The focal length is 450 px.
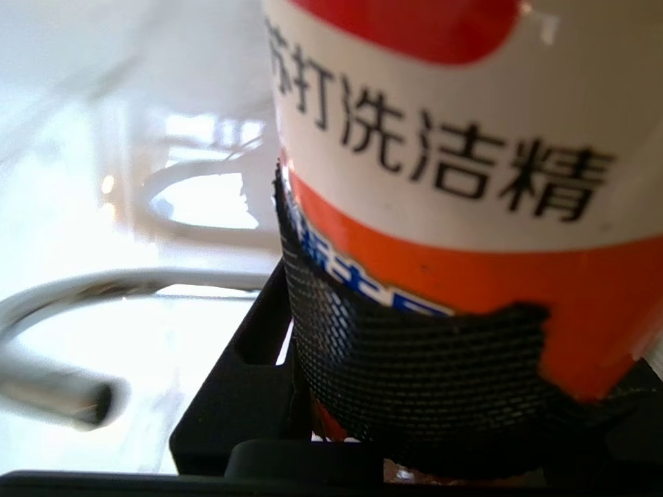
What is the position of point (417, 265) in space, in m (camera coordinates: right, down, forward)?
(0.011, 0.002, 0.054)

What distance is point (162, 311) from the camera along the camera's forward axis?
1.588ft

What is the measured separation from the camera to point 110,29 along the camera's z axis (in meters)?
0.378

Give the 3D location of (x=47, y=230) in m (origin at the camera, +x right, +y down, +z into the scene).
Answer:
(-0.262, -0.017, 0.444)

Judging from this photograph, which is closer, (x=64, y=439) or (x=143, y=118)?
(x=143, y=118)

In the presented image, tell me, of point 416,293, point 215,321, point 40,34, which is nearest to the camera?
point 416,293

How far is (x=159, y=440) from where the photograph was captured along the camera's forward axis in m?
0.550

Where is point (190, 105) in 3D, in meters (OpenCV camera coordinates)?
(-0.120, -0.123, 0.404)

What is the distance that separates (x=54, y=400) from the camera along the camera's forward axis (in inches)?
8.46

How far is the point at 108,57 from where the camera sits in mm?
386

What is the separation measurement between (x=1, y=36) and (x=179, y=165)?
15.6 cm

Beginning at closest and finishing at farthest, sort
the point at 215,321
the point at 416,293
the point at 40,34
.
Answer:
the point at 416,293
the point at 40,34
the point at 215,321

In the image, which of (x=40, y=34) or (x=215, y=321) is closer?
(x=40, y=34)

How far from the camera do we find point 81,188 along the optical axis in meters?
0.430

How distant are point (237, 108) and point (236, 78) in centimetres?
2.5

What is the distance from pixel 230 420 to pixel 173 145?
0.379m

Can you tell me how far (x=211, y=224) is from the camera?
449 mm

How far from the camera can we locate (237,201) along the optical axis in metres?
0.439

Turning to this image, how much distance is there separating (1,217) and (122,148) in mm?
131

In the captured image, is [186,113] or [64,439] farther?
[64,439]

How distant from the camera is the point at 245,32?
1.253 ft

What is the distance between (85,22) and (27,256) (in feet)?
0.727

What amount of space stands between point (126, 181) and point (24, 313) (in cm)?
18.2
